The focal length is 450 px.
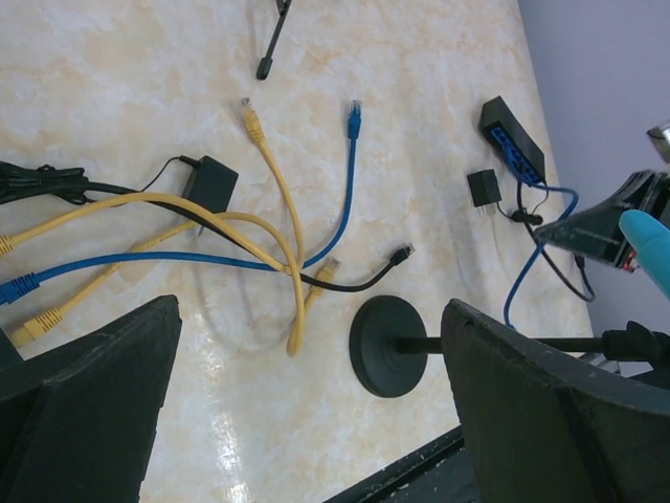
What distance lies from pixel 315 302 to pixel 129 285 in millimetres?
182

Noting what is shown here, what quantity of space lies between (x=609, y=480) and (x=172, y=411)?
338 mm

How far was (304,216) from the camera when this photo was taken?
46.1 centimetres

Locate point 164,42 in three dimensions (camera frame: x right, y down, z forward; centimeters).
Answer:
(-15.2, -18.7, 39.2)

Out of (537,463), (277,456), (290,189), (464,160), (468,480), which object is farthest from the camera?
(464,160)

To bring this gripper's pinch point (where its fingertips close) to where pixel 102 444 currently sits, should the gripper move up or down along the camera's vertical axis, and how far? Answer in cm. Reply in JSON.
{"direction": "down", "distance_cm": 2.2}

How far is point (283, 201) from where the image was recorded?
1.471 feet

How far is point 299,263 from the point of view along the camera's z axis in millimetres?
439

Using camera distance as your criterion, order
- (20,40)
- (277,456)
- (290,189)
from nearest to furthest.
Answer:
(20,40) < (277,456) < (290,189)

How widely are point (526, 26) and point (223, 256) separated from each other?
836 mm

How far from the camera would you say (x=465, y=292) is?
61.6 centimetres

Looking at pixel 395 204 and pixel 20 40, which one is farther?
pixel 395 204

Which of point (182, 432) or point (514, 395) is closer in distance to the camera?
point (514, 395)

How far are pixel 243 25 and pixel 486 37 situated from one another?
0.490 metres

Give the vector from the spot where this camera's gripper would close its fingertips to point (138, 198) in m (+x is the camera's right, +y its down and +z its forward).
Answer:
(-0.128, -0.056, 0.158)

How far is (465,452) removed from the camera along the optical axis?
55.8 cm

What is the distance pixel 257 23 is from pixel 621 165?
0.696 metres

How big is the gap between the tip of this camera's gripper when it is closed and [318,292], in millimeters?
302

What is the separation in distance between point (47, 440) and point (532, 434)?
0.089 m

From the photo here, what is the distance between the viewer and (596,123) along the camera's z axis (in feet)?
2.779

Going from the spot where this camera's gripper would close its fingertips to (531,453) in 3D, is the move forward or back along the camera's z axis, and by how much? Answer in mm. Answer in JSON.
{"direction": "back", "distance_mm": 59}

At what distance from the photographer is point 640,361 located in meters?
0.313

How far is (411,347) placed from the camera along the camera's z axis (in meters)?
0.475

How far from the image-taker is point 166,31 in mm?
396

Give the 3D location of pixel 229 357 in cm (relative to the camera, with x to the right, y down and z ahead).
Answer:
(-9.1, 9.1, 38.4)

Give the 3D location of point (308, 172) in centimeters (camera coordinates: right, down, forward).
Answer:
(-2.9, -8.3, 47.4)

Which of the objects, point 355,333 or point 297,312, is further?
point 355,333
